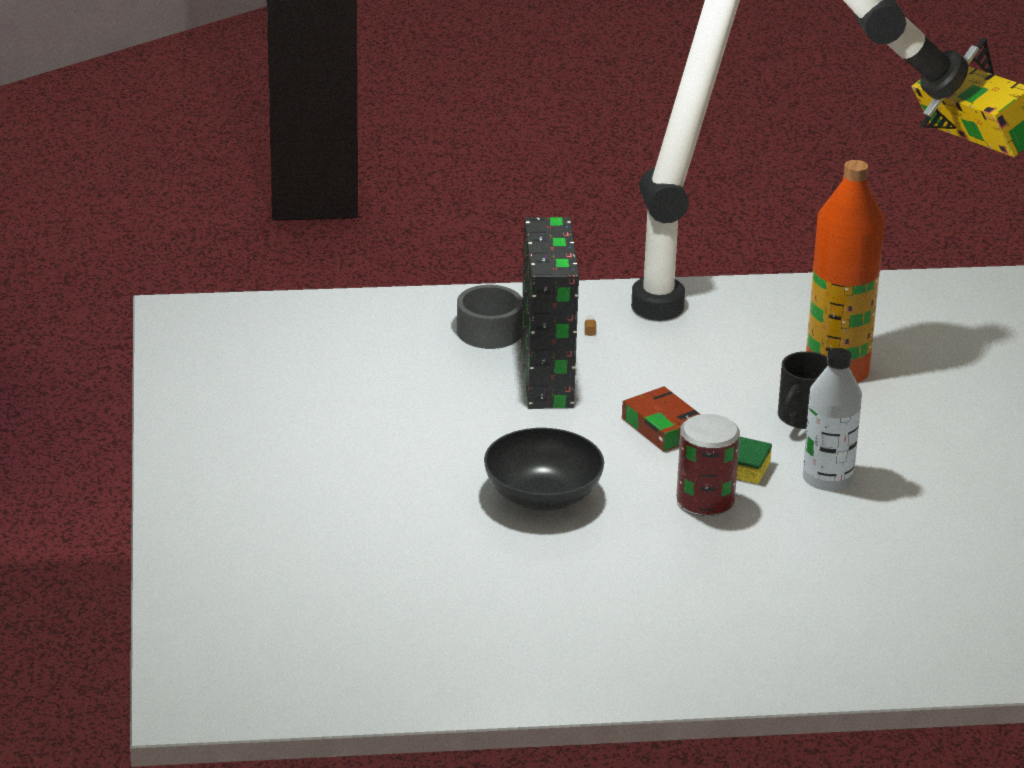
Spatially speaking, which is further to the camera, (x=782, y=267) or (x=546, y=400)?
(x=782, y=267)

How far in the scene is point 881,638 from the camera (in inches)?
139.39

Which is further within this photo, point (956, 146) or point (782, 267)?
point (956, 146)

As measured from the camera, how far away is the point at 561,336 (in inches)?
153.02

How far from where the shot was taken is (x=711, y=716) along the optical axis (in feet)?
11.187

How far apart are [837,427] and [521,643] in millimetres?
523

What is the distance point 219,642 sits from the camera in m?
3.506

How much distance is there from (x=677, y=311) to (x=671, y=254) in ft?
0.284

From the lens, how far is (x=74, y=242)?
221.49 inches

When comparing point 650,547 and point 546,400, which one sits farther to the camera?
point 546,400

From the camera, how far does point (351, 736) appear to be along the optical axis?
3367 millimetres

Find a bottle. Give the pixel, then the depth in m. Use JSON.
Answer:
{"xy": [832, 425], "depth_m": 3.746}

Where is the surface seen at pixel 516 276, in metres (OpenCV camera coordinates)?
(0.008, -0.200, 5.555)

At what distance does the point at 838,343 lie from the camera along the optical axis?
3976 mm

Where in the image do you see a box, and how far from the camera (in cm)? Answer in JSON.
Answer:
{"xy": [658, 416], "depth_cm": 388.3}

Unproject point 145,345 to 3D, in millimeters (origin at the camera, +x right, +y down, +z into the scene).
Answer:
(-497, -52, 4058)

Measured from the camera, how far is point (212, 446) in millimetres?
3854

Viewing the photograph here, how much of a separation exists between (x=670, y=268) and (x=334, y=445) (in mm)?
567

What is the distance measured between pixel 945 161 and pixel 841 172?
0.220 meters
